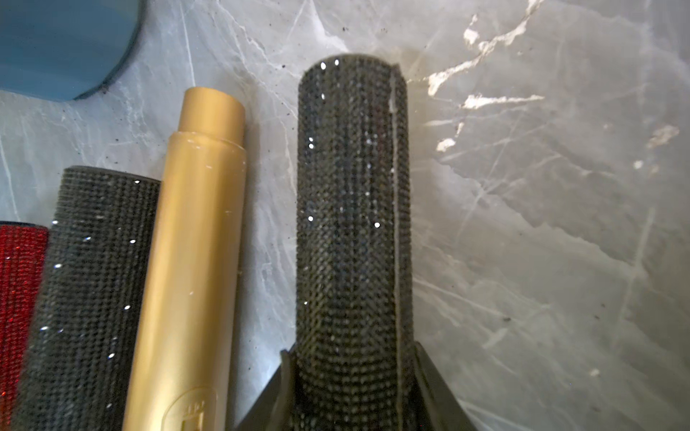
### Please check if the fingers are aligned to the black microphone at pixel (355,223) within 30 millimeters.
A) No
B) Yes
A) No

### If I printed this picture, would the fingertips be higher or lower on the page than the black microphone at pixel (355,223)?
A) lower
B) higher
A) lower

